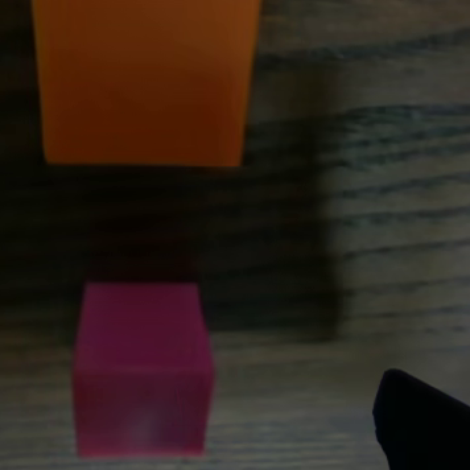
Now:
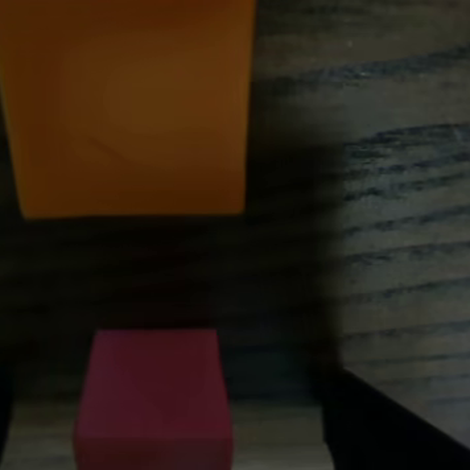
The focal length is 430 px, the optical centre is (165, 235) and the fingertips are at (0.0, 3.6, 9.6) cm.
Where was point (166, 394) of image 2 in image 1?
[156, 338]
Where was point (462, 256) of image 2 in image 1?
[414, 224]
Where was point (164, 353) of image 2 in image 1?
[151, 304]
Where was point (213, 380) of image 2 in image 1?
[199, 327]
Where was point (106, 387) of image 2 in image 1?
[98, 332]
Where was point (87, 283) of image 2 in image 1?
[80, 238]
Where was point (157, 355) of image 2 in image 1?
[145, 306]
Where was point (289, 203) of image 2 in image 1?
[271, 170]
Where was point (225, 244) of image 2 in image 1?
[213, 204]
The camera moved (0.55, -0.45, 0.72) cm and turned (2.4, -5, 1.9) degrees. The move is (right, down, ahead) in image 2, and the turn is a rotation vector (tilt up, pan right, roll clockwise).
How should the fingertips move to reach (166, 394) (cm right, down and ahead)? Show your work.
Same point in image 1: (156, 338)
Lens distortion: small
Corrected for the turn = (156, 338) rotated by (-2.4, 5, -1.9) degrees = (197, 357)
Shift in y = 357 - 394 = -37 px
Pixels from centre = 357 - 235 = 122 px
Depth = (focal length · move down - pixels from centre · move ahead) / shift = (430 · (-0.45) - 122 · 0.72) / (-37) = (-193.5 - 87.84) / (-37) = -281.34 / (-37) = 7.6 cm
Right of the camera = (x - centre x) · depth / focal length = (166 - 165) · 7.6 / 430 = 0.0 cm
Down from the camera = (y - centre y) · depth / focal length = (394 - 235) · 7.6 / 430 = 2.8 cm
Offset = (right, down, depth) - fingertips = (0.0, 2.8, 7.6) - (0.0, 3.6, 9.6) = (0.0, -0.8, -2.0) cm
If I closed now, would that point be between the fingertips? maybe
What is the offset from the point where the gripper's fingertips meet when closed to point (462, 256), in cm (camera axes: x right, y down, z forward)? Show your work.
Same point in image 1: (414, 224)
Lens distortion: small
Corrected for the turn = (414, 224) rotated by (-2.4, 5, -1.9) degrees = (466, 233)
Shift in y = 233 - 256 = -23 px
Pixels from centre = 233 - 235 = -2 px
Depth = (focal length · move down - pixels from centre · move ahead) / shift = (430 · (-0.45) - (-2) · 0.72) / (-23) = (-193.5 - (-1.44)) / (-23) = -192.06 / (-23) = 8.4 cm
Right of the camera = (x - centre x) · depth / focal length = (462 - 165) · 8.4 / 430 = 5.8 cm
Down from the camera = (y - centre y) · depth / focal length = (256 - 235) · 8.4 / 430 = 0.4 cm
Offset = (right, down, depth) - fingertips = (5.8, 0.4, 8.4) - (0.0, 3.6, 9.6) = (5.8, -3.2, -1.2) cm
If I closed now, would that point be between the fingertips? no
